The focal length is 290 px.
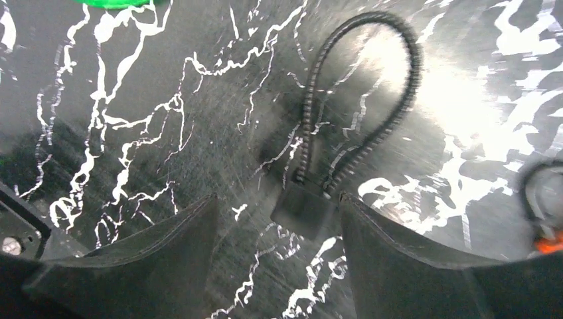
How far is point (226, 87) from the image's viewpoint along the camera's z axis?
0.191m

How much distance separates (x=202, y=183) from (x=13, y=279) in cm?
17.7

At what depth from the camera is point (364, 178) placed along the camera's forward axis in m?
0.186

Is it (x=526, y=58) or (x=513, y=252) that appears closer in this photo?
(x=526, y=58)

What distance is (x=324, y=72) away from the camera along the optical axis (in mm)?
174

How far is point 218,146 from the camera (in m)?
0.204

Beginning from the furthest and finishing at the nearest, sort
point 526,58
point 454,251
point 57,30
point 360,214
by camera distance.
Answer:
point 57,30 > point 526,58 > point 360,214 > point 454,251

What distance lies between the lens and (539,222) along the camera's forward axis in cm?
16.8

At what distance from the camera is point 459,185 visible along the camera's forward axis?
173mm

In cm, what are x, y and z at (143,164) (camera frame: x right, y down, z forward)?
(-10.8, 0.2, 22.4)

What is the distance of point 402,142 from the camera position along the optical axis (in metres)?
0.175

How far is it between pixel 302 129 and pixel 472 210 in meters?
0.116

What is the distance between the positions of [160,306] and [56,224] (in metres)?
0.257

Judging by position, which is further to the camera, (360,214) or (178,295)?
(360,214)

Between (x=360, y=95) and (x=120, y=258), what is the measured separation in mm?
150

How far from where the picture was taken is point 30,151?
9.75 inches

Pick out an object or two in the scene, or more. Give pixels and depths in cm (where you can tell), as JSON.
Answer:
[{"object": "black cable lock", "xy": [303, 208]}, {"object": "desk", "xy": [166, 100], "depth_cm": 20.4}]

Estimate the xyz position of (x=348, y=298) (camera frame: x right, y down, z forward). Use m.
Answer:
(0.050, 0.101, 0.212)
